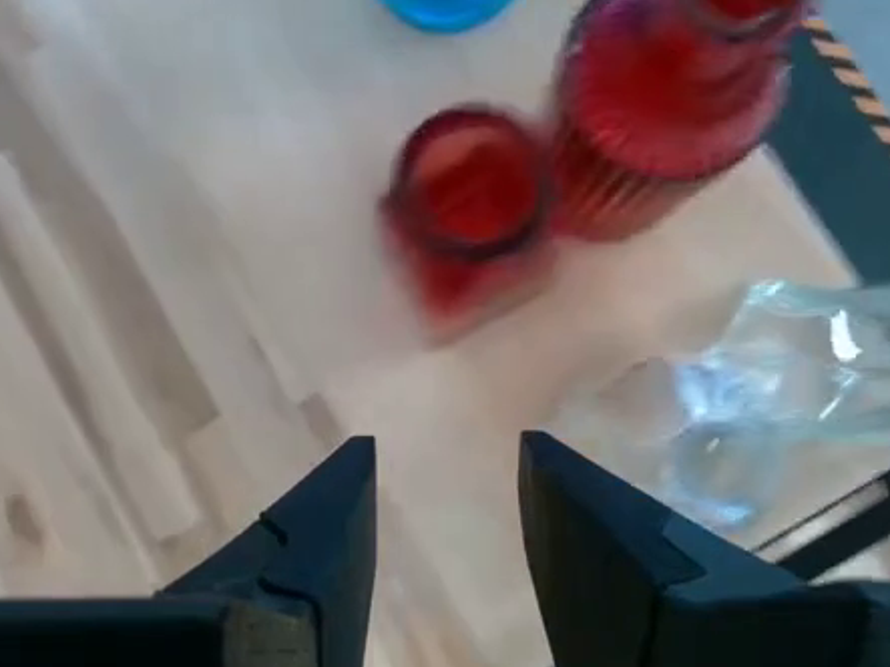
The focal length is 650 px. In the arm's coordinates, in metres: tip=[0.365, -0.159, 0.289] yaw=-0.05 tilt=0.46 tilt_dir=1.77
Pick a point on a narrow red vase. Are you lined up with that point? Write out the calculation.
Narrow red vase: at (670, 81)
Going straight down, the gripper lands at: (458, 429)
Offset right in the image ≈ 0.050 m
Offset up in the image ≈ 0.084 m
Image right, in the arm's axes = (cos(yaw), sin(yaw)) = (cos(-0.05), sin(-0.05)) = (0.999, -0.050)
Image up, in the arm's axes = (-sin(yaw), cos(yaw)) = (0.050, 0.999)
Move = offset right × image right + offset up × image up = 0.050 × (0.999, -0.050) + 0.084 × (0.050, 0.999) = (0.054, 0.081) m
Target = tip + move = (0.365, -0.159) + (0.054, 0.081) = (0.419, -0.078) m
Length of the move = √(0.054² + 0.081²) = 0.097 m
Lined up (within 0.02 m)? 0.097 ≥ 0.02, so no
